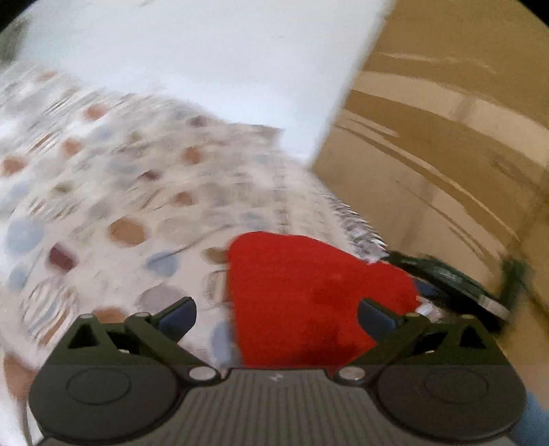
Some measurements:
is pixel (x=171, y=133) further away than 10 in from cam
yes
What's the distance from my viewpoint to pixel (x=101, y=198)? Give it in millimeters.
348 mm from the camera.
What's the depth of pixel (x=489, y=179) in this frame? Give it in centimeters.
Maybe 61.5 cm.
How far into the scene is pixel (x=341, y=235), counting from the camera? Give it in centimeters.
66.0 cm or so.
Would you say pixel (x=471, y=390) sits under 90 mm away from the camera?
yes
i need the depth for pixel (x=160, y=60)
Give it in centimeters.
Somewhere near 105.2 cm.
